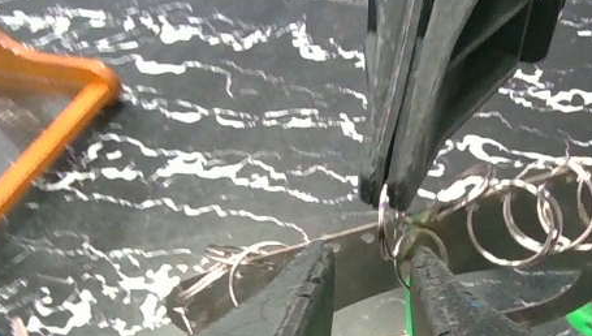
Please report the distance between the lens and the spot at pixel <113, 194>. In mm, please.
About 444mm from the camera.
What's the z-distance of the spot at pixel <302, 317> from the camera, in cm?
9.3cm.
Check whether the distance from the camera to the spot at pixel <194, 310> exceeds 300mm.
no
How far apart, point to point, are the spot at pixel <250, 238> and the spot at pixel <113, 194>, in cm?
About 12.2cm apart.
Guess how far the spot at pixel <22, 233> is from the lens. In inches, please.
Somewhere near 17.2in.
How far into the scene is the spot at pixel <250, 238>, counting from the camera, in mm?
387mm, roughly.
